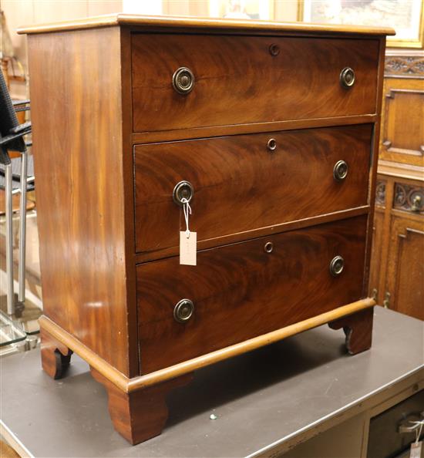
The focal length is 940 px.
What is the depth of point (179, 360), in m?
1.95
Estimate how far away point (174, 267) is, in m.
1.91
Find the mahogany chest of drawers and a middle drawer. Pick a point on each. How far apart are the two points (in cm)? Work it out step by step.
Mahogany chest of drawers: at (233, 178), depth: about 196.3 cm
Middle drawer: at (247, 182), depth: about 198.9 cm
Difference in the image plane: about 3.1 cm
Depth difference = 198.9 - 196.3 = 2.6 cm
Total distance = sqrt(difference in the image plane^2 + depth difference^2) = sqrt(3.1^2 + 2.6^2) = 4.0 cm
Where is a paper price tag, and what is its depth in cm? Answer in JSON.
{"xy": [188, 247], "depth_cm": 190.6}
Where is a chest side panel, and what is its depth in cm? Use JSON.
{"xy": [81, 187], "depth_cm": 192.6}
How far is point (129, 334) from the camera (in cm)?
186.6
